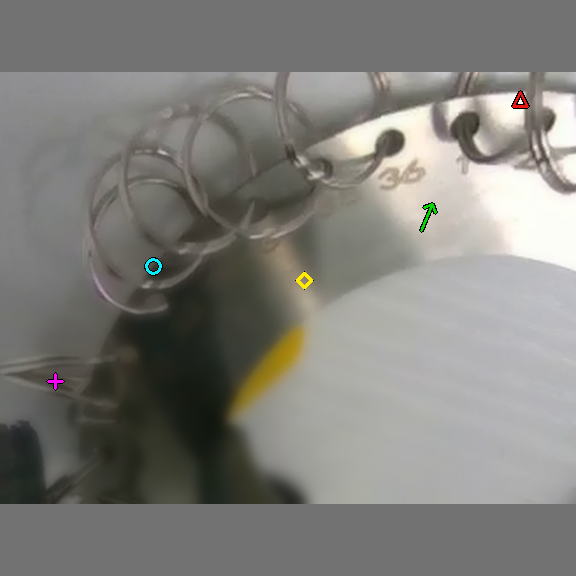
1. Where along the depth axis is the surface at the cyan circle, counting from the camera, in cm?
13.2 centimeters
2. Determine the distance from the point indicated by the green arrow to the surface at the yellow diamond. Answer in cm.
2.4 centimeters
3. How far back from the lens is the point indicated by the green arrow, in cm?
13.5 centimeters
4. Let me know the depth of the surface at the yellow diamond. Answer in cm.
13.8 centimeters
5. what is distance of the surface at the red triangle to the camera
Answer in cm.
12.9 centimeters
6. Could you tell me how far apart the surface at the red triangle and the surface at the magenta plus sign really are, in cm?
9.3 centimeters
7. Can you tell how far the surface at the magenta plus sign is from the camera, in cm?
14.1 centimeters
